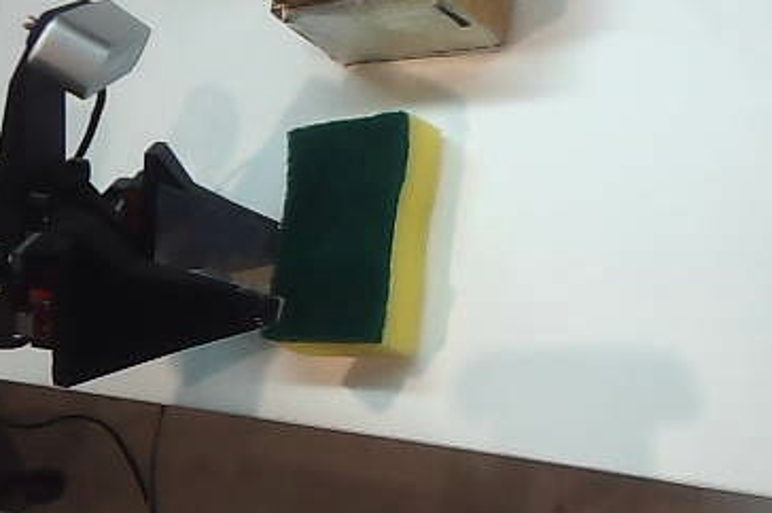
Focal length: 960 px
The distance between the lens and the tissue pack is 40 cm.
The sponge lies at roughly 42 cm from the camera.
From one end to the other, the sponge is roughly 11 cm.
